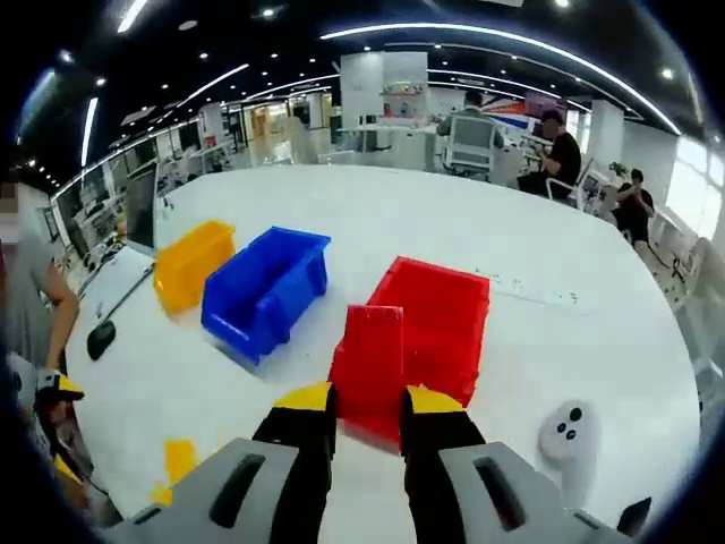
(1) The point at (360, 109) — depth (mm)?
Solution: The distance from the camera to the point at (360, 109) is 4145 millimetres.
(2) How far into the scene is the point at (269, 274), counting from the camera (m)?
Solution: Looking through the camera, the point at (269, 274) is about 0.347 metres away.
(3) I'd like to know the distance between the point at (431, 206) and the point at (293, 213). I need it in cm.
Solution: Taking depth into account, the point at (431, 206) and the point at (293, 213) are 33.8 centimetres apart.
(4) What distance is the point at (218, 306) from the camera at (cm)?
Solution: In this image, the depth of the point at (218, 306) is roughly 26.5 centimetres.
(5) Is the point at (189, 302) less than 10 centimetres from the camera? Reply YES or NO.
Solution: NO.
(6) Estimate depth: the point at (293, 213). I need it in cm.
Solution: The distance between the lens and the point at (293, 213) is 55.6 centimetres.
